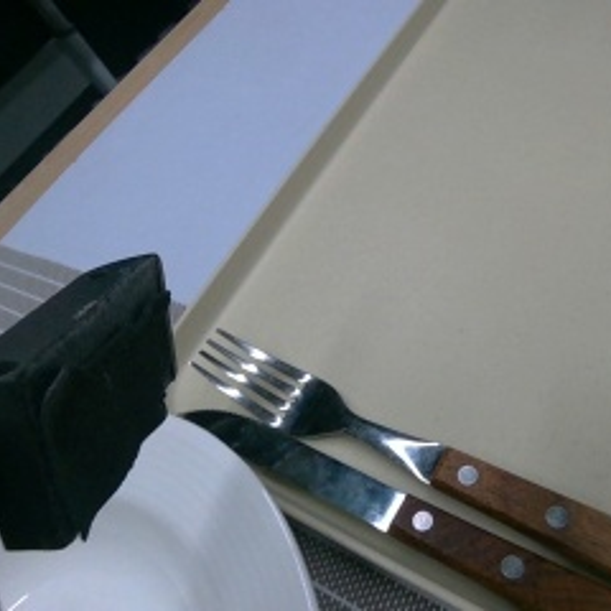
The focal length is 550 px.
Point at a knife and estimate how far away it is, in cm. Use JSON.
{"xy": [515, 574], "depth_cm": 14.2}
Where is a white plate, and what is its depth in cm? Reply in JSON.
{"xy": [189, 548], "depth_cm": 16.1}
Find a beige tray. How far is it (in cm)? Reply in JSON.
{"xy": [586, 138], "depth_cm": 23.8}
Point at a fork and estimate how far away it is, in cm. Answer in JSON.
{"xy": [286, 398], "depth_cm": 20.9}
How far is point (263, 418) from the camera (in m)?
0.206
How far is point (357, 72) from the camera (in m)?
0.341
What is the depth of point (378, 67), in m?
0.313
